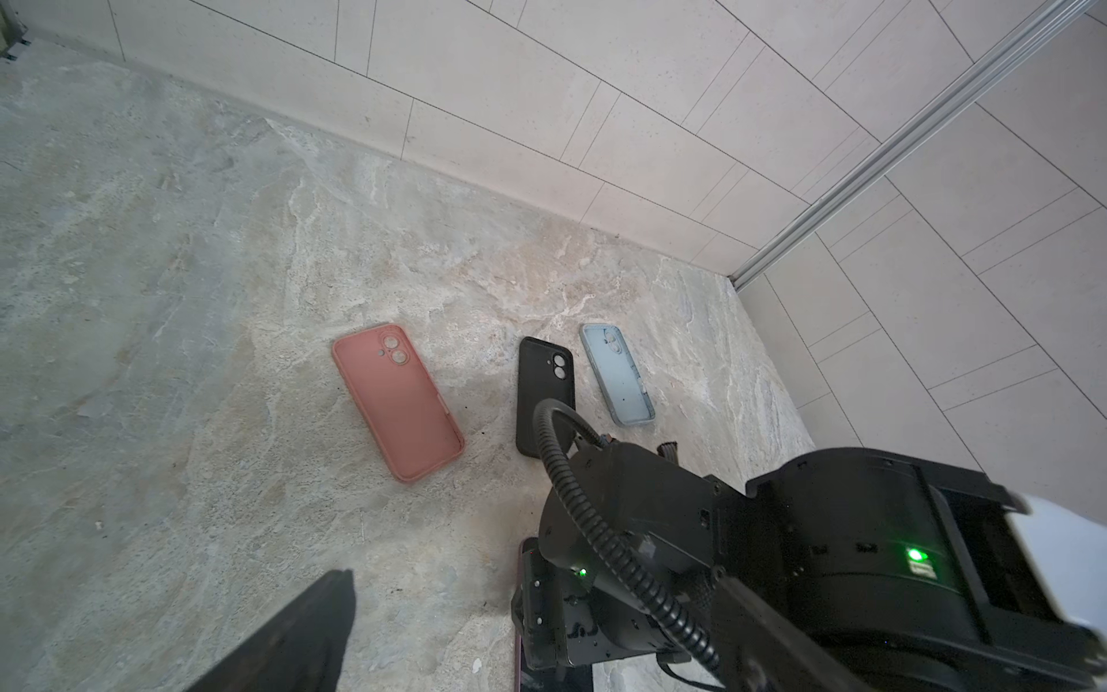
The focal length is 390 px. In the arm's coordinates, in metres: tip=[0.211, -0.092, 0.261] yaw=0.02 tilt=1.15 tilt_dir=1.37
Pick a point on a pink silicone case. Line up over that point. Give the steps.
Pink silicone case: at (398, 407)
Going straight down, the gripper lands at: (366, 648)
Error right in the image ≈ -0.015 m, ignoring height (the point only appears right of the landing spot because of the viewpoint)
Error up in the image ≈ 0.181 m
Image right, in the arm's axes = (cos(yaw), sin(yaw)) = (cos(0.02), sin(0.02)) = (1.000, 0.020)
Image up, in the arm's axes = (-sin(yaw), cos(yaw)) = (-0.020, 1.000)
Move = error right · image right + error up · image up = -0.015 · (1.000, 0.020) + 0.181 · (-0.020, 1.000) = (-0.019, 0.181) m
New position = tip + move = (0.211, -0.092) + (-0.019, 0.181) = (0.192, 0.089) m
Length of the move = √((-0.019)² + 0.181²) = 0.182 m
Lined up before moving (within 0.02 m)? 0.182 ≥ 0.02, so no
